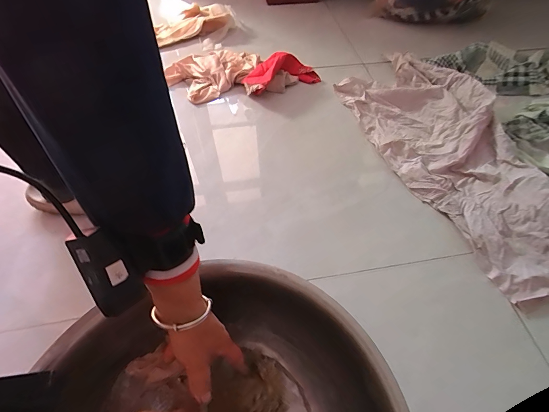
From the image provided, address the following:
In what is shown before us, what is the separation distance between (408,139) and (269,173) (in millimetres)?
320

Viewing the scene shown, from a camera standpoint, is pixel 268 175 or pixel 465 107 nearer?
pixel 268 175

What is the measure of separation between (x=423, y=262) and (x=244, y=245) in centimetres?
30.0

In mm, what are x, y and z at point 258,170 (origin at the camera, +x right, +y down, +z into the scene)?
(-30, -69, 608)

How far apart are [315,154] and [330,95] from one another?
220 mm

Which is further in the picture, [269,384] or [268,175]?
[268,175]

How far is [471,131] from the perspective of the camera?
1.940ft

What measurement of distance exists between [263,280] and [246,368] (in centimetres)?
10.9

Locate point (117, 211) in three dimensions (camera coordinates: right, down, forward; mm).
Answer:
(-122, 4, 243)

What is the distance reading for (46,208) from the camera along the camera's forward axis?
1.801 ft

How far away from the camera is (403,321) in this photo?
1.518ft

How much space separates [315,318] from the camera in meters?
0.363

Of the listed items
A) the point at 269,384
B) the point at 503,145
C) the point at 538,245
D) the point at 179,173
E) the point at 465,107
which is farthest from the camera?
the point at 465,107

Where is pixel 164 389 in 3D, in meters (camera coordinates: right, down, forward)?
(-0.128, 0.214, 0.363)

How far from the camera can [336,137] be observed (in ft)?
2.233

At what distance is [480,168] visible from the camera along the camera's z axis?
1.924 feet

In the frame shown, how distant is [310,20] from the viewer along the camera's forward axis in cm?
108.5

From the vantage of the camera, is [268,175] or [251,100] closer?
[268,175]

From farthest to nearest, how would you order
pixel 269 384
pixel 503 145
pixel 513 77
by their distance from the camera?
1. pixel 513 77
2. pixel 503 145
3. pixel 269 384

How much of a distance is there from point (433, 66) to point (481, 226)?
0.442 meters

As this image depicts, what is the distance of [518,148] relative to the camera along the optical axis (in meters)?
0.611

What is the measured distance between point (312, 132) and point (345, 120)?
9.2 cm

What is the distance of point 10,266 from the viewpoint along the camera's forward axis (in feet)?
1.698
